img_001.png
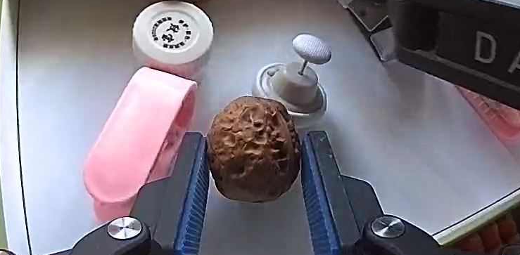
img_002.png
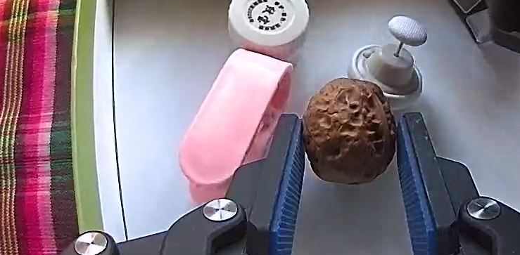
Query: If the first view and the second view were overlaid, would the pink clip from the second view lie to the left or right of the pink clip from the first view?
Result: right
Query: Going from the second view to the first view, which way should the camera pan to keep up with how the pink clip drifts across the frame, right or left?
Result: left
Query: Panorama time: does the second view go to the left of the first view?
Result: yes
